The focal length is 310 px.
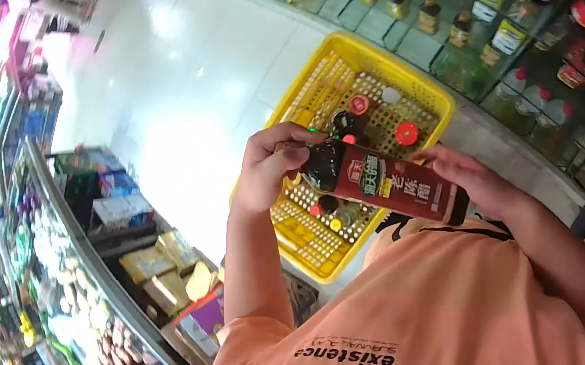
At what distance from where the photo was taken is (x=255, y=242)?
1.272 ft

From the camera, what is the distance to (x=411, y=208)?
33.7 cm

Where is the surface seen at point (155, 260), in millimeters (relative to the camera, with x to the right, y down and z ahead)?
(-914, 469, 1819)

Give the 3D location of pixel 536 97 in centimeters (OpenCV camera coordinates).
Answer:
(71.6, -28.8, 69.9)

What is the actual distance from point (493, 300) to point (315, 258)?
24.15 inches

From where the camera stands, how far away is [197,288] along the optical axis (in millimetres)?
1617

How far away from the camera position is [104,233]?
179.6 cm

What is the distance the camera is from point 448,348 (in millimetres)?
207

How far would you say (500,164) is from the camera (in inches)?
55.15

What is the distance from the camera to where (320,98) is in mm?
926

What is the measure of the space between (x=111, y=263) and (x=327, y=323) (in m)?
1.849

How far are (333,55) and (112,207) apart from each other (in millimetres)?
1927

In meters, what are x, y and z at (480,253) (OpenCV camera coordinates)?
(0.241, 0.092, 0.338)

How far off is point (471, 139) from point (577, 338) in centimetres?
136.0

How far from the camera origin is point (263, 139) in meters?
0.351

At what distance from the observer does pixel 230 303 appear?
418 millimetres
